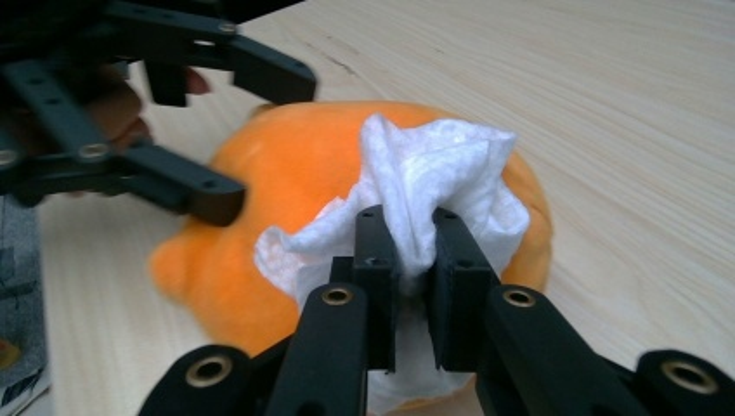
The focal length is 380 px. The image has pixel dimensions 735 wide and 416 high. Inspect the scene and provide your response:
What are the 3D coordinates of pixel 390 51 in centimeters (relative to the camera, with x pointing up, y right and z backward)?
(15.0, 2.4, -35.6)

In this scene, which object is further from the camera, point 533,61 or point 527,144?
point 533,61

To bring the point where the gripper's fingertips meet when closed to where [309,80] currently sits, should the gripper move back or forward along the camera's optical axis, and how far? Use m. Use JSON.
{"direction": "forward", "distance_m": 0.050}

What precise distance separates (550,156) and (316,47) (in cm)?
25.4

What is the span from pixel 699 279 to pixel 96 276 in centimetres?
31.2

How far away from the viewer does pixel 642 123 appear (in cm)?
25.1

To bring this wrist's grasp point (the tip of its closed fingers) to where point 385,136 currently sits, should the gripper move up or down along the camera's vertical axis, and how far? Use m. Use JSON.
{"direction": "up", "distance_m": 0.028}

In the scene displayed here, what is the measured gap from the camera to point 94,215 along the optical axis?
9.76 inches

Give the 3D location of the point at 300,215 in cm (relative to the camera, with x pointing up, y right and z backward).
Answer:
(-0.2, -1.9, -10.7)

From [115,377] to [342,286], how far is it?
6.47 inches

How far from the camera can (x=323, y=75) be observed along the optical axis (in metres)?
0.340

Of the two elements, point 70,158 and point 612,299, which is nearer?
point 70,158

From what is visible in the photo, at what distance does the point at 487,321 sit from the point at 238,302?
0.074 meters

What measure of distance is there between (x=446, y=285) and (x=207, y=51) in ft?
0.501

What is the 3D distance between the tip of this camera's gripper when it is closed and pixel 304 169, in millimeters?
35

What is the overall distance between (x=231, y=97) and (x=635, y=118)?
0.314 meters

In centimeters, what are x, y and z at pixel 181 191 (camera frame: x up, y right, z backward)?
(0.6, -6.2, -12.7)

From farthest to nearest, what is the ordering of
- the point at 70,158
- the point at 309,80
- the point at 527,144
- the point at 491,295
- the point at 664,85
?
1. the point at 664,85
2. the point at 527,144
3. the point at 309,80
4. the point at 70,158
5. the point at 491,295

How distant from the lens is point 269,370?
2.45 inches

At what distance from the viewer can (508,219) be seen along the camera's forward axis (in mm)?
102

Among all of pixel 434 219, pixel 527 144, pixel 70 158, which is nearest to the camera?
pixel 434 219

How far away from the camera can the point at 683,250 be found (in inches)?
7.29

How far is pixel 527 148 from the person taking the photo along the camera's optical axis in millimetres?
247

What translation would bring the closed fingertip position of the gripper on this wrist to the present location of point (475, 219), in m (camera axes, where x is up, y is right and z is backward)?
(0.006, 0.020, 0.012)

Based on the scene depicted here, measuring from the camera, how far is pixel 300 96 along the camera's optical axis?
16.9cm

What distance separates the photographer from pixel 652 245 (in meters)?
0.189

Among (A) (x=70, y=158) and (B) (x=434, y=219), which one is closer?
(B) (x=434, y=219)
